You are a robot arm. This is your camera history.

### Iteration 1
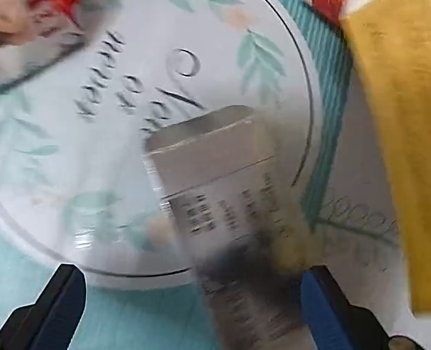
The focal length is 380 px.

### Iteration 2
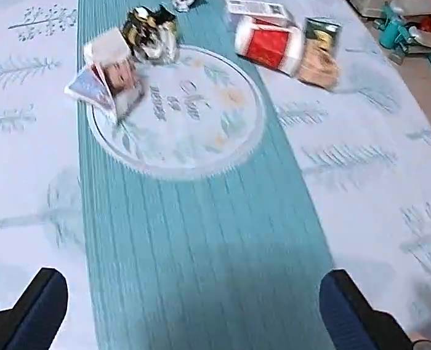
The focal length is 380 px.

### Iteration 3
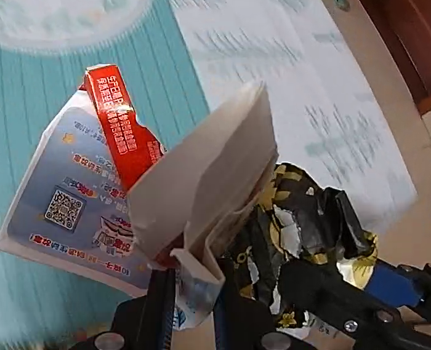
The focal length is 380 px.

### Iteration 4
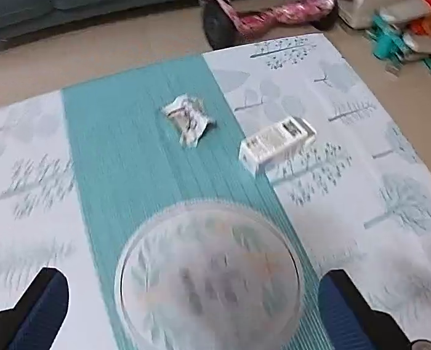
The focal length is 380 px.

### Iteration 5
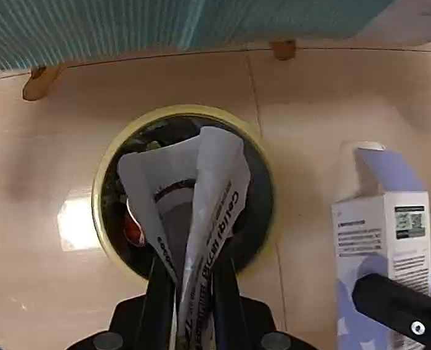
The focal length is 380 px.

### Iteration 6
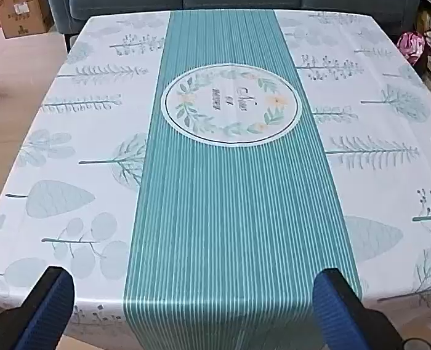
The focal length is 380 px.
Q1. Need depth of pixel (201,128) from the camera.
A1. 50.2 centimeters

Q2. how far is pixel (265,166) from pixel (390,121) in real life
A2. 22.3 centimeters

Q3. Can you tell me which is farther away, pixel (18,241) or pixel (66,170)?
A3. pixel (66,170)

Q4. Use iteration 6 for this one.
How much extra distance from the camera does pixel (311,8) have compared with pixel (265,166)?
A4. 124.9 centimeters

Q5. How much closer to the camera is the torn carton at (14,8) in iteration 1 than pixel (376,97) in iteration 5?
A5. 69.4 centimeters

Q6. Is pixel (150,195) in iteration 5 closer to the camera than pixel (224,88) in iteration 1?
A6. yes

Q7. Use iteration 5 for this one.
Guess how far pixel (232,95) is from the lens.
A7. 76.1 centimeters

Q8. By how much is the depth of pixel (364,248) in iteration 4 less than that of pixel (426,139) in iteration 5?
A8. 39.7 centimeters

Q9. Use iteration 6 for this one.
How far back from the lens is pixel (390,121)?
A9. 51.8 centimeters

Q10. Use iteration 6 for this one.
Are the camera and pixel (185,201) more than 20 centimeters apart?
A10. yes

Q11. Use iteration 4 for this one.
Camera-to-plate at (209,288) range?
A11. 40.4 centimeters

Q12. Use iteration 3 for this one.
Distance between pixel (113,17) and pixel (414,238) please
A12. 144.2 centimeters

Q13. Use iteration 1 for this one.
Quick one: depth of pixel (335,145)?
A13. 19.9 centimeters

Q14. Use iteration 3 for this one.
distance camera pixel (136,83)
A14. 28.5 centimeters

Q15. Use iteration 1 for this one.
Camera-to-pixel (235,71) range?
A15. 19.2 centimeters

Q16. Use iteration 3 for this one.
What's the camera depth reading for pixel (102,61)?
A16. 27.9 centimeters

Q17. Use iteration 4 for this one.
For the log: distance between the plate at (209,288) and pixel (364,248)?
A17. 19.8 centimeters

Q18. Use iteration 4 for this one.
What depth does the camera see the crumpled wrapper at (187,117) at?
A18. 52.7 centimeters

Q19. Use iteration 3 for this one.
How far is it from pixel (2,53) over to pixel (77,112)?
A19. 15.2 centimeters

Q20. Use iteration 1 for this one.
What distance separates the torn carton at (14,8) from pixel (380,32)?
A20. 14.5 centimeters

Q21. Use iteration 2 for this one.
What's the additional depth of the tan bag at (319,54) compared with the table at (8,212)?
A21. 14.0 centimeters

